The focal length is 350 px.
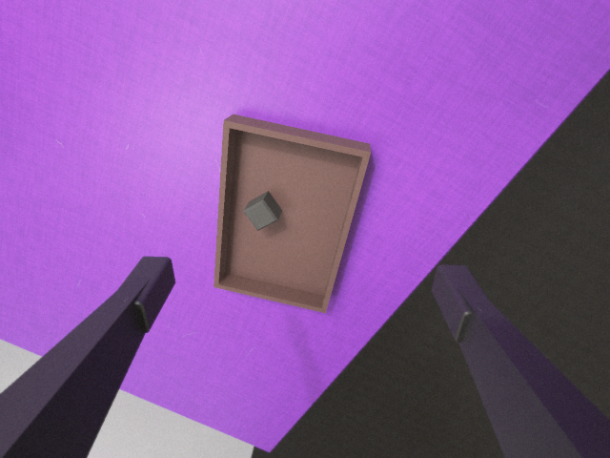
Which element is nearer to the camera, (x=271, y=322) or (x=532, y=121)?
(x=532, y=121)

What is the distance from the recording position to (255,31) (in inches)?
8.16

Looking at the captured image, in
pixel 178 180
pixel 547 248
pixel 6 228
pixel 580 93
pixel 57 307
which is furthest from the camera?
pixel 547 248

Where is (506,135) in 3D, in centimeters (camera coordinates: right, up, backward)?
(12.4, 5.7, -21.7)

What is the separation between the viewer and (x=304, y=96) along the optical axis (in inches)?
8.72

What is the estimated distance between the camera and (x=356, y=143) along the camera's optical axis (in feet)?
0.74

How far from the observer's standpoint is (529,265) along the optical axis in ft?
3.20

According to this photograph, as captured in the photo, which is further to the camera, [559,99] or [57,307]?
[57,307]

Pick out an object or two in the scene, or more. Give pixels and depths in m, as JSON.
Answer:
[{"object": "block", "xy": [263, 211], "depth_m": 0.241}, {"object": "tray", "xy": [304, 202], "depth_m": 0.254}]

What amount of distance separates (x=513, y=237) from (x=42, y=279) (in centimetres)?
100.7

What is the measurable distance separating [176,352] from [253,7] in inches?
12.32

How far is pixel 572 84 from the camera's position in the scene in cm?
19.9

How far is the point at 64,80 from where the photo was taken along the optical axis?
237 millimetres

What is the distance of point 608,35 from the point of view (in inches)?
7.32

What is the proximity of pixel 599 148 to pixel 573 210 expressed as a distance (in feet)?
0.52

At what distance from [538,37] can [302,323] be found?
0.26 meters

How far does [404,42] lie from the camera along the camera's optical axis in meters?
0.20

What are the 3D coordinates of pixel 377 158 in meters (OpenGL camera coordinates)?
(0.048, 0.046, -0.234)
